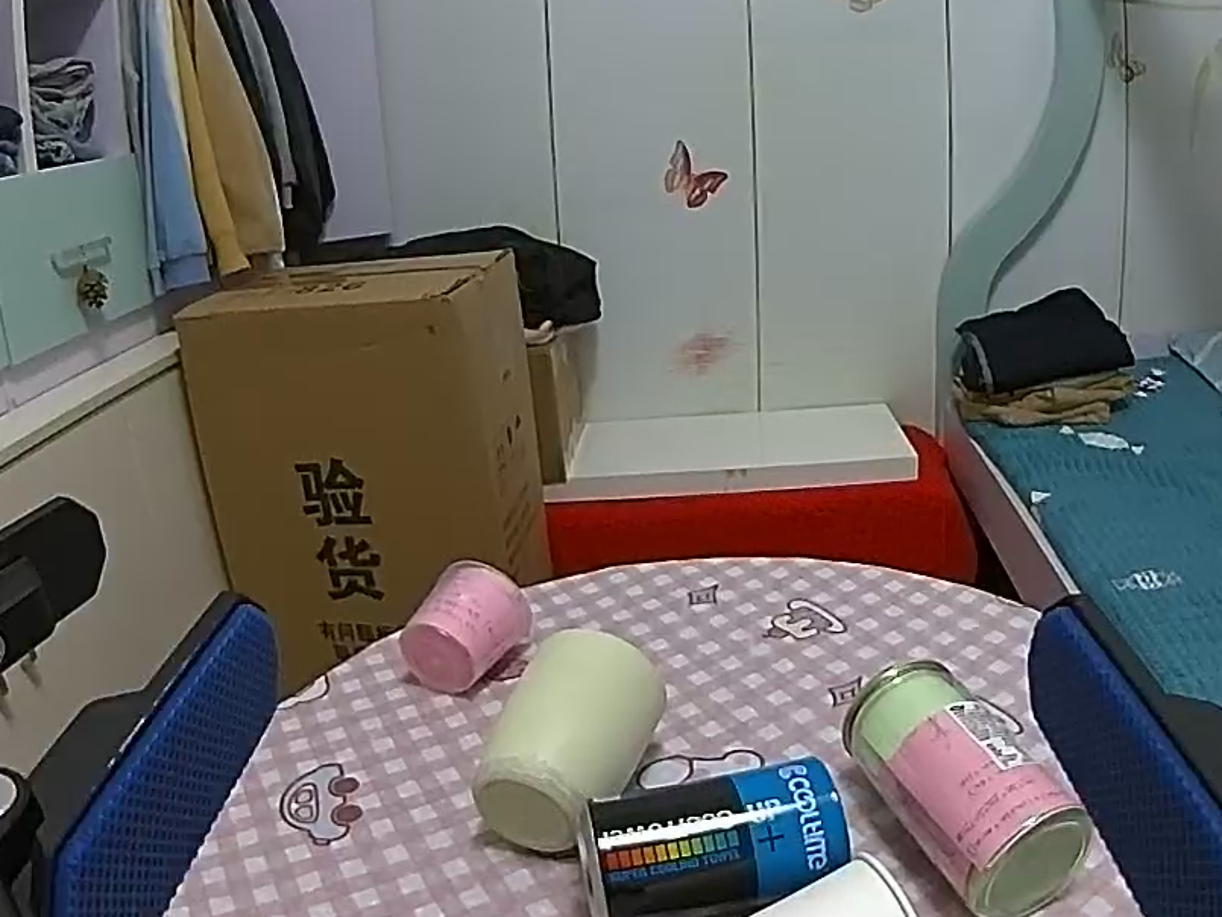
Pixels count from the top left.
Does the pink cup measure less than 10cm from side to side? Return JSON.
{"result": true}
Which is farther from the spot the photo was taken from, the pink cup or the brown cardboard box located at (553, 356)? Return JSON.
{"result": "brown cardboard box"}
